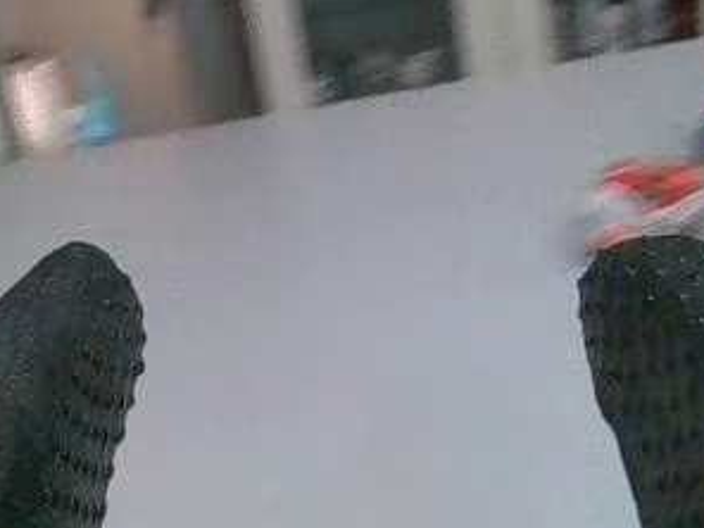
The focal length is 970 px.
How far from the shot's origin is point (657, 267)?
0.091 meters

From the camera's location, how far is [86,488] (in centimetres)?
8.2

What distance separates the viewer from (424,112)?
78.2cm

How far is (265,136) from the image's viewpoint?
0.795 m

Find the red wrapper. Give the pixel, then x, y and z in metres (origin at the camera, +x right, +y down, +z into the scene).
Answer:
[652,196], at (0.151, -0.034, 0.496)

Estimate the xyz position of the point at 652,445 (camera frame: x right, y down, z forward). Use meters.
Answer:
(0.027, 0.017, 0.091)

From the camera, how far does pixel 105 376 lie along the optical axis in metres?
0.091

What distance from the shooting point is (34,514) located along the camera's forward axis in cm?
6.9

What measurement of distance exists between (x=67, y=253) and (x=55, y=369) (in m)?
0.023

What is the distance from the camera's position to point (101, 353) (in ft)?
0.295

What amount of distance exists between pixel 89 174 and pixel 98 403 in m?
0.711

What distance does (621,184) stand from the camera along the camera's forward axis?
51.1 cm

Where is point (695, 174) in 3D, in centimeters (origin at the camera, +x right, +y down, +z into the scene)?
(17.4, -4.6, 50.2)
